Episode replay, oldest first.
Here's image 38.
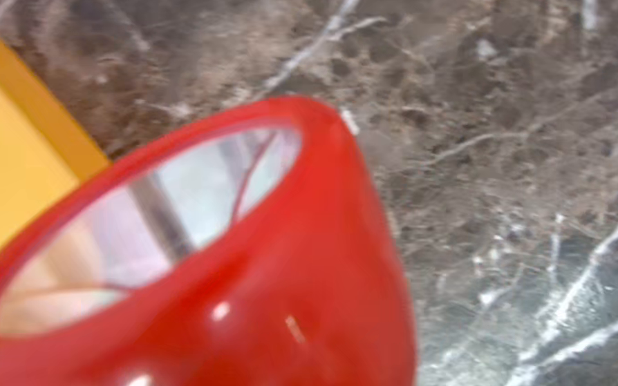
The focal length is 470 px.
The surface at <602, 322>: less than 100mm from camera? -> no
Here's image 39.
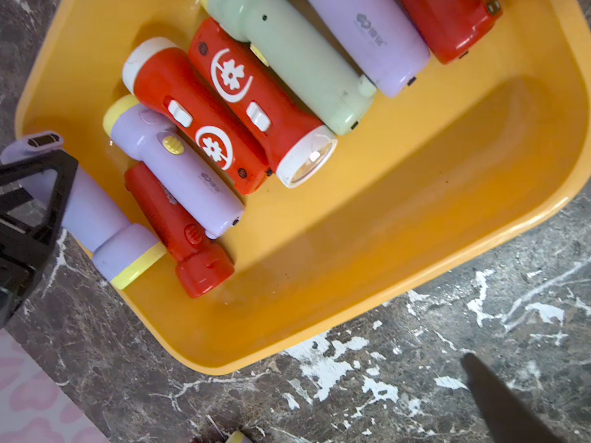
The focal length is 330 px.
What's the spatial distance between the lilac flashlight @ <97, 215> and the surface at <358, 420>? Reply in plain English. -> The distance of the lilac flashlight @ <97, 215> from the surface at <358, 420> is about 277mm.
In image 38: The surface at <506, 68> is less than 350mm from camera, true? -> yes
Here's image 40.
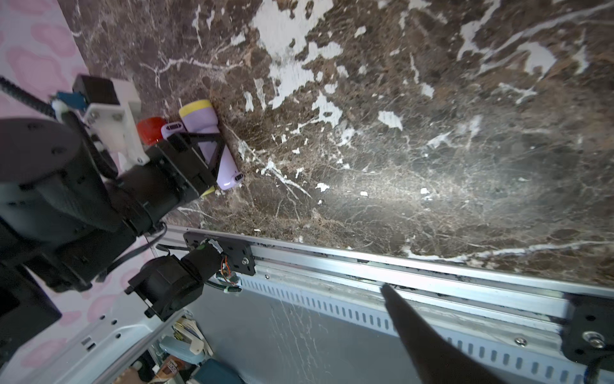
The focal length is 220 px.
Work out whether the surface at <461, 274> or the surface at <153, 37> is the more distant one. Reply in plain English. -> Of the surface at <461, 274> and the surface at <153, 37>, the more remote from the camera is the surface at <153, 37>.
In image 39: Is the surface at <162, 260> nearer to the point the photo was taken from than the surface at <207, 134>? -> no
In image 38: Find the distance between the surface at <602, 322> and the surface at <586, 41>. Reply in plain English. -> Measured in 3D, the distance from the surface at <602, 322> to the surface at <586, 41> is 127mm.
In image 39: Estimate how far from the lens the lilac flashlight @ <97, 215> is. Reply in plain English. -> The lilac flashlight @ <97, 215> is at a depth of 278mm.
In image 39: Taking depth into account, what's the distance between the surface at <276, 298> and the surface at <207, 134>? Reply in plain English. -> As the crow flies, the surface at <276, 298> to the surface at <207, 134> is 148mm.
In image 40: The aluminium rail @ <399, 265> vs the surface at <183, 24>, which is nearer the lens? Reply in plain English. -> When the aluminium rail @ <399, 265> and the surface at <183, 24> are compared by distance to the camera, the closer is the aluminium rail @ <399, 265>.
